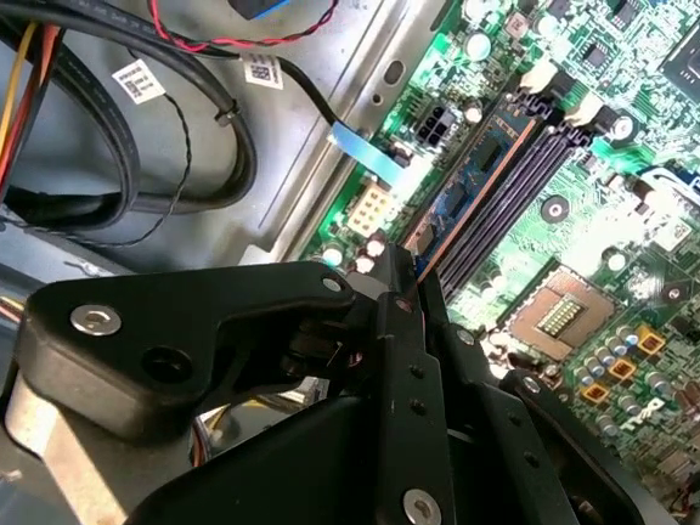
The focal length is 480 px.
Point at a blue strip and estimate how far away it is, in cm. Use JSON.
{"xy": [346, 140], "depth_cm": 17.5}
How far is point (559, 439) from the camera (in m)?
0.102
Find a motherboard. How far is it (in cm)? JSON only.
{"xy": [579, 145], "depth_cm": 17.6}
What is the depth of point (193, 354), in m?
0.071
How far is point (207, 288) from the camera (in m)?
0.086
